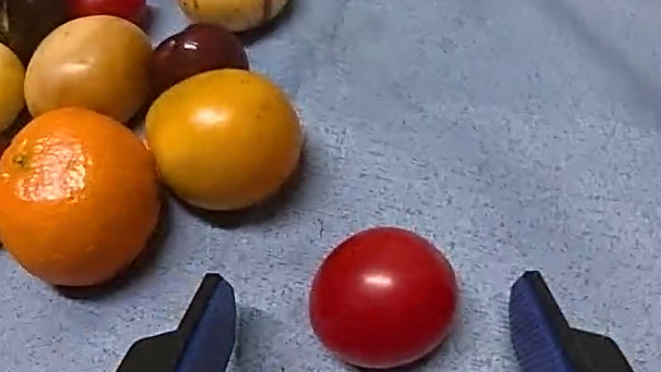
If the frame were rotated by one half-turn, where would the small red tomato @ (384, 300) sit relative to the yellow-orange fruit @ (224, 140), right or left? left
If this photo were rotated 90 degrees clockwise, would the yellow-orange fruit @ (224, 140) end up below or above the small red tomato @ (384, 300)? above
